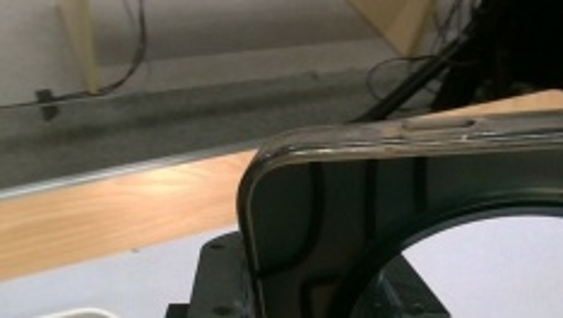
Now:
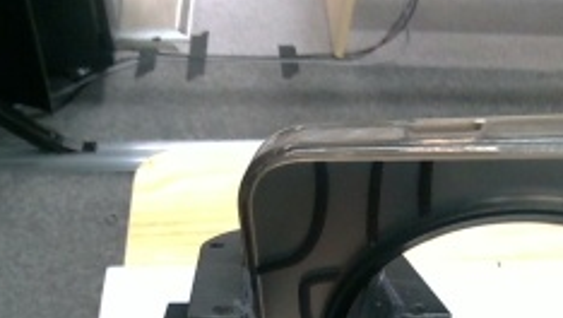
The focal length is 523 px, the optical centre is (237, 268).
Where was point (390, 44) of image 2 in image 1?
[136, 75]
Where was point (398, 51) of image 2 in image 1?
[144, 80]
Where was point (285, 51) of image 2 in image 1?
[42, 96]
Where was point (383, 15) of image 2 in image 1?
[124, 49]
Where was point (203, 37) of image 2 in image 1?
out of view
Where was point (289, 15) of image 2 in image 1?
[39, 61]
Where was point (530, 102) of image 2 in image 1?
[262, 106]
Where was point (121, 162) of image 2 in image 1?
out of view
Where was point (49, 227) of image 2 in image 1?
out of view
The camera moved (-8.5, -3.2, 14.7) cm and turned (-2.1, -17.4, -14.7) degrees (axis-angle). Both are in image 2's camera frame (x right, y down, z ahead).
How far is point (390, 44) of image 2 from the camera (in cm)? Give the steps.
Same point in image 1: (136, 75)
Lens distortion: small
With the camera's turn undone = (136, 75) rotated by (2.1, 17.4, 14.7) degrees = (350, 53)
Shift in x = 350 − 390 = -40 px
Pixels from centre = 350 − 237 = 113 px
Depth = (focal length × move right − pixels from centre × move ahead) / shift = (523 × (-8.5) − 113 × 14.7) / (-40) = (-4445.5 − 1661.1) / (-40) = -6106.6 / (-40) = 152.7 cm
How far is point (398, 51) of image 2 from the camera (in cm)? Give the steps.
Same point in image 1: (144, 80)
Lens distortion: small
With the camera's turn undone = (144, 80) rotated by (2.1, 17.4, 14.7) degrees = (357, 60)
Shift in x = 357 − 398 = -41 px
Pixels from centre = 357 − 237 = 120 px
Depth = (focal length × move right − pixels from centre × move ahead) / shift = (523 × (-8.5) − 120 × 14.7) / (-41) = (-4445.5 − 1764) / (-41) = -6209.5 / (-41) = 151.5 cm
